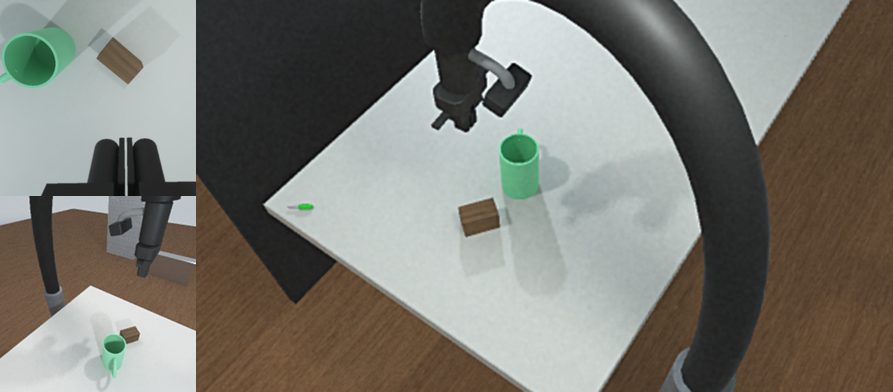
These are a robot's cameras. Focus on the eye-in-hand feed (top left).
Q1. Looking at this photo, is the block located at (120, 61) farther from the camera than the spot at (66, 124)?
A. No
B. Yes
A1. A

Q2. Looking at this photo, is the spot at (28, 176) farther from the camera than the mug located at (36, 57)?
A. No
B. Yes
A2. B

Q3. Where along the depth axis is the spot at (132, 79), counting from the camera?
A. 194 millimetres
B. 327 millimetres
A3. B

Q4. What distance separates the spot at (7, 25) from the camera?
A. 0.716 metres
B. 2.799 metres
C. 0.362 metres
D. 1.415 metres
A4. C

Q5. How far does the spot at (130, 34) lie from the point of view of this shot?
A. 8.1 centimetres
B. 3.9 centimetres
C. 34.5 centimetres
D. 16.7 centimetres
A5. C

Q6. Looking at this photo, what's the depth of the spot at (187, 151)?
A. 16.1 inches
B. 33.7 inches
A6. A

